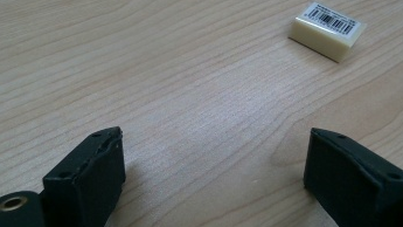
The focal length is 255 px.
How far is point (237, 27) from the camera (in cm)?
15.0
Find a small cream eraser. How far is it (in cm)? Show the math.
Position in the image: (326, 29)
Edges: (297, 16), (353, 45)
Span in pixels = √((353 − 297)² + (45 − 16)²) = 63 px
Actual span ≈ 3.2 cm
Depth = focal length × actual span / span in pixels = 255 × 3.2 / 63 = 13.0 cm
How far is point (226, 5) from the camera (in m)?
0.160
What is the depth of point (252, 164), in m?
0.109
